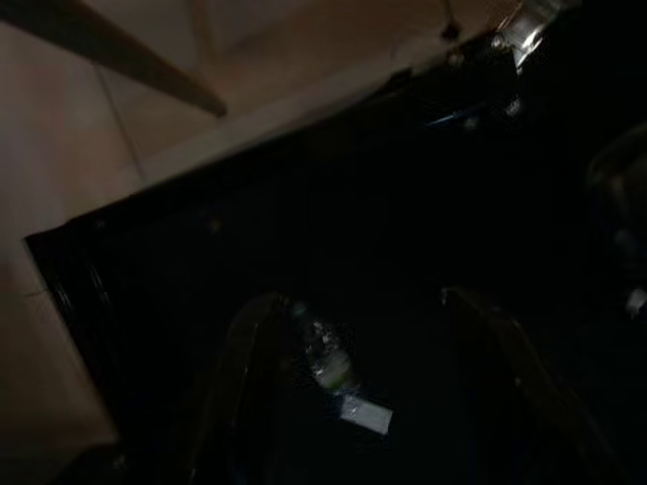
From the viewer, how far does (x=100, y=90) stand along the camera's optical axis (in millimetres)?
775

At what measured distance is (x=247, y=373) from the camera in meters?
0.073

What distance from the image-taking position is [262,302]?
9.3 centimetres

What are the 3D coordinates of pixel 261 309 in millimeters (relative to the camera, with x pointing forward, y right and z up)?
(90, -14, -15)

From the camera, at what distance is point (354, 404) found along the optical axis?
2.097 feet

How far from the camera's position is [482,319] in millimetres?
87

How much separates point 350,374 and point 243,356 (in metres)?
0.581

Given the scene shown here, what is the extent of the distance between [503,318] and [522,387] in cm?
1.8

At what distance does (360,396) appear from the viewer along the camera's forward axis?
630mm

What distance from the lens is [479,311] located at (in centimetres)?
8.9

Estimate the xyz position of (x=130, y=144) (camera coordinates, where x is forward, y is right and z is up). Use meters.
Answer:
(0.782, -0.373, 0.185)

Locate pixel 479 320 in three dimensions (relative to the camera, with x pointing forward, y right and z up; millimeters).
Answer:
(88, 32, -17)

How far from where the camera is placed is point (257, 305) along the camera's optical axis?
0.091 m

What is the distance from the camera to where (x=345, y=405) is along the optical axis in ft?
2.119
